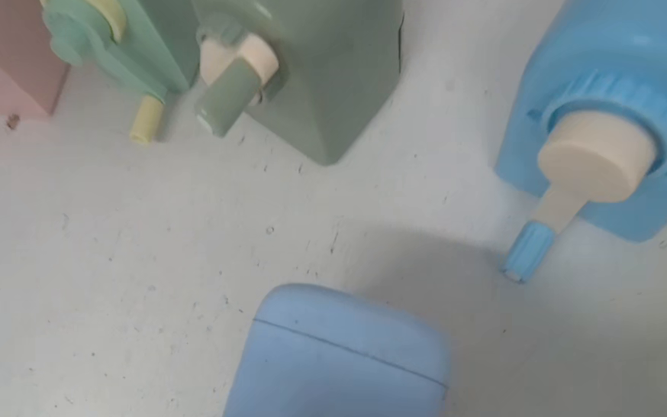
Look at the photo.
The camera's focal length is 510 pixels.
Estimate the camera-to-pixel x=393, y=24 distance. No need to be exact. 22 centimeters.
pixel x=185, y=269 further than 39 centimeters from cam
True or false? False.
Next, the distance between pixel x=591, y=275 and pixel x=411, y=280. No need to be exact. 6 centimeters.
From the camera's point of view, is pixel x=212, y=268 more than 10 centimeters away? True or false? True.
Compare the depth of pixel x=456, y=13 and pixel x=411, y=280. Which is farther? Pixel x=456, y=13.
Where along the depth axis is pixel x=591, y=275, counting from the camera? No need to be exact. 21 centimeters.
